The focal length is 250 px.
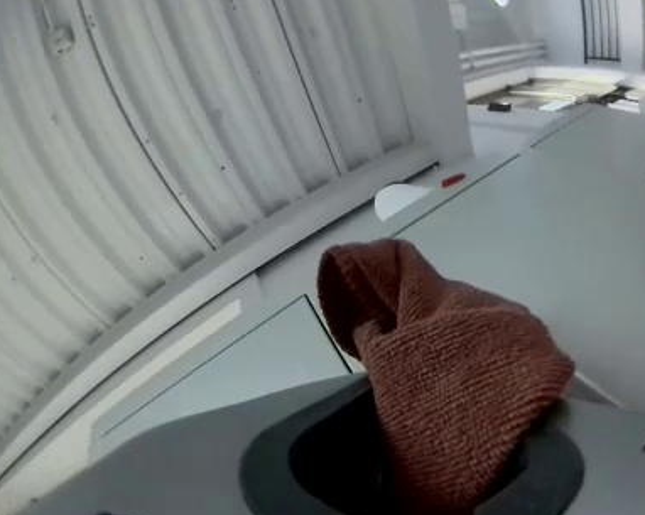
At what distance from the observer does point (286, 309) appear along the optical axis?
0.21 meters

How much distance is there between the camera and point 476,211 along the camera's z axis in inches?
7.70

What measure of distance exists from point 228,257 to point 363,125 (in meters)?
0.91

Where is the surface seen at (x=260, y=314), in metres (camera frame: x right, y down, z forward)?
(-0.054, 0.049, 0.226)

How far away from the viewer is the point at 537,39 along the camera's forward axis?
2819mm

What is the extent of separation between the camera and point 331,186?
1.26 m

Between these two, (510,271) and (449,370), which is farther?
(510,271)

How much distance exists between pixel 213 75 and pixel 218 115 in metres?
0.17

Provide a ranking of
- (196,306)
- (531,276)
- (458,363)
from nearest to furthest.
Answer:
(458,363) → (531,276) → (196,306)

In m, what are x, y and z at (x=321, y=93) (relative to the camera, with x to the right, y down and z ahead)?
(-0.039, -0.762, 1.094)

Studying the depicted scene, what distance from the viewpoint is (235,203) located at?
1186 millimetres

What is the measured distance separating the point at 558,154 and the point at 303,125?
3.654ft

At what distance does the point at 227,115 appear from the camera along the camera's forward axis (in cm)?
101.1

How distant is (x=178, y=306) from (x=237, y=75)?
1.00m

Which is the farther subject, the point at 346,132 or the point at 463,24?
the point at 463,24

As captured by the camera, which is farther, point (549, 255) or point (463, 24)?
point (463, 24)

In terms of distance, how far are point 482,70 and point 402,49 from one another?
3752 millimetres

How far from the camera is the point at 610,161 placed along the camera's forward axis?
15.3cm

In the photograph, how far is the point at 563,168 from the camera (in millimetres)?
183

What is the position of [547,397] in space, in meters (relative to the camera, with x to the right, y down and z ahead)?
(0.063, 0.044, 0.050)

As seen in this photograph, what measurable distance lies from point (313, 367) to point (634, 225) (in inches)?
10.34

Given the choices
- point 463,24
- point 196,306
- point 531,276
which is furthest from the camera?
point 463,24

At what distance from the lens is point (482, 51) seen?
2940 mm
